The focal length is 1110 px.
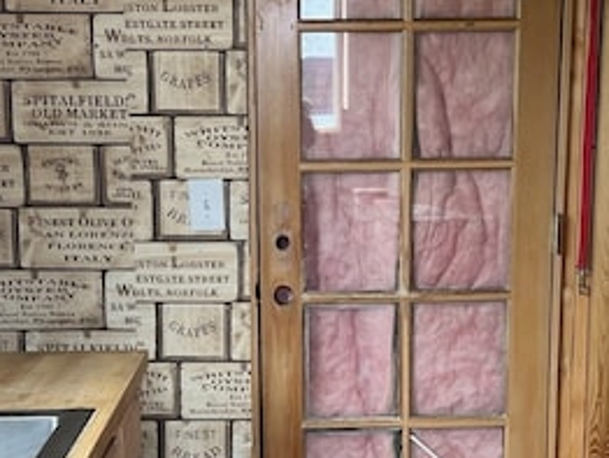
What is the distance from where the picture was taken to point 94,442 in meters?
1.83

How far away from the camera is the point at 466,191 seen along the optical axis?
2.89 meters

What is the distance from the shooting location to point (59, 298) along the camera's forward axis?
282 centimetres

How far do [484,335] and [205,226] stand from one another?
0.79 meters

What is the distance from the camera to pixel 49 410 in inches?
79.0

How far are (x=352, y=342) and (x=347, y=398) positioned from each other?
15 cm

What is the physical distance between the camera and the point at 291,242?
287 centimetres

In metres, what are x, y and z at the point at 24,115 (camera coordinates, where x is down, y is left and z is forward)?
(-0.28, 0.69, 2.77)

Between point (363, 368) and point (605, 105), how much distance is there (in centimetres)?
91

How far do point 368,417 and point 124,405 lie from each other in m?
0.95

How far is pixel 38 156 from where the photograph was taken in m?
2.78

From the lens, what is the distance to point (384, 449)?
2.97 meters

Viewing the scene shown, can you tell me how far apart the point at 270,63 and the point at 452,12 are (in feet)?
1.56

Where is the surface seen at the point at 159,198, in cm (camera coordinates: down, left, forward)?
(-7, 37, 281)

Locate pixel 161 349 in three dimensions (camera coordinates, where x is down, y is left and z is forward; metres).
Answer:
(0.31, 0.37, 2.85)

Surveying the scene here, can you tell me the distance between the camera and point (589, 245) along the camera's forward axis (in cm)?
281

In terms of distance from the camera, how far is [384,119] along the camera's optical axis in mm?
2868

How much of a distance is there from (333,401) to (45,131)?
3.34 ft
